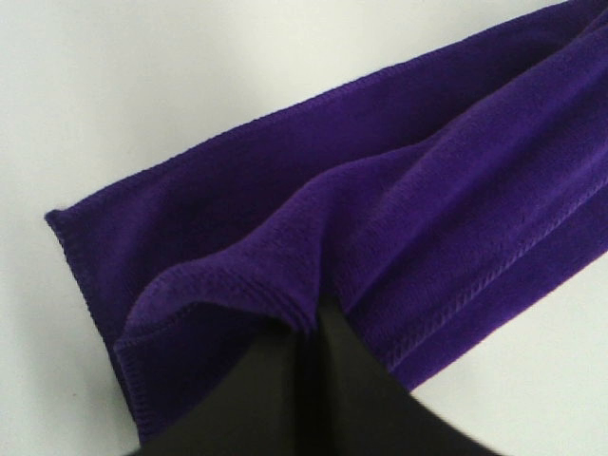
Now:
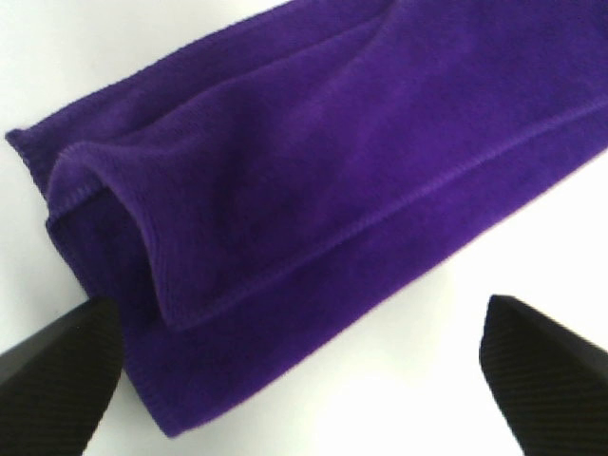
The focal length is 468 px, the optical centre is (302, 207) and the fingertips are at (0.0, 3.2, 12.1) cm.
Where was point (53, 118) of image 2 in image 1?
[90, 200]
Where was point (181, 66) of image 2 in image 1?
[210, 155]
